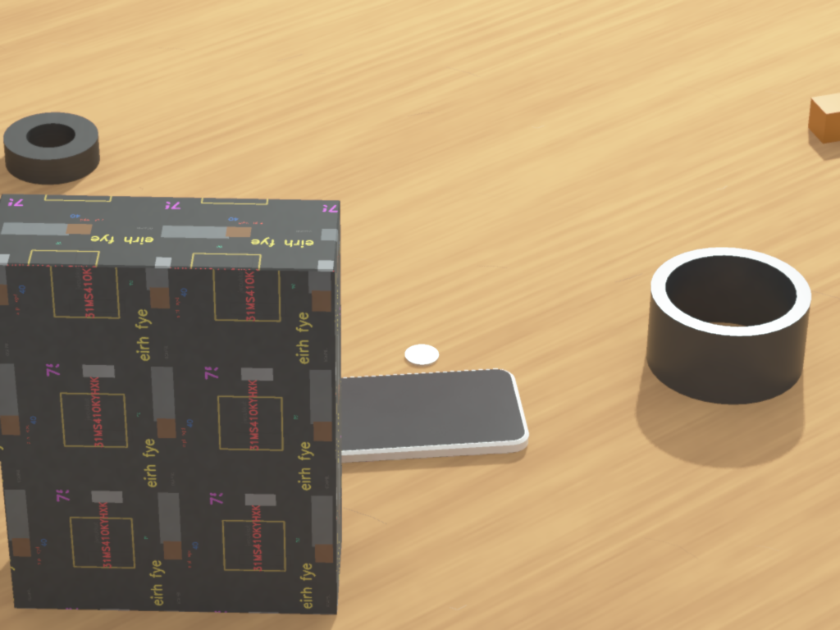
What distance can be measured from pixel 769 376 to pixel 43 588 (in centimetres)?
43.4

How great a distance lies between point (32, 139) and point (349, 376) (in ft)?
1.076

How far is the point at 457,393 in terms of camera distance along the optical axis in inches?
58.96

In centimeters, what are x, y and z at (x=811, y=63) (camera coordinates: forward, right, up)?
(184.6, 27.4, 17.6)

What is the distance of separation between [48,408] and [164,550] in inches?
4.01

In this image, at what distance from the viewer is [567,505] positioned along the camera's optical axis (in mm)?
1426

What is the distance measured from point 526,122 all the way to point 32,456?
22.83 inches

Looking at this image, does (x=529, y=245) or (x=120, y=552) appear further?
(x=529, y=245)

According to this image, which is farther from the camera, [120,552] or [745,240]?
[745,240]

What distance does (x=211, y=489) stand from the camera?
130.4 cm

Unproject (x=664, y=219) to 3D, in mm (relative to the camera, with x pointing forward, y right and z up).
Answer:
(1672, 155, 61)

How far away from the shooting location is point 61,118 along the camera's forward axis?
173.1cm

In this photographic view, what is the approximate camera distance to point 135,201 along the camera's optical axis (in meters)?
1.279

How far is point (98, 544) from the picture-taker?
132.4 cm

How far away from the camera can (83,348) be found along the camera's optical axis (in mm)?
1258

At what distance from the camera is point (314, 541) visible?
4.335 ft

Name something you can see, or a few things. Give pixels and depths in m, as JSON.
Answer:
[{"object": "box", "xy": [171, 403], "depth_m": 1.275}]

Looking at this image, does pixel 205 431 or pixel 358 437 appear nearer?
pixel 205 431
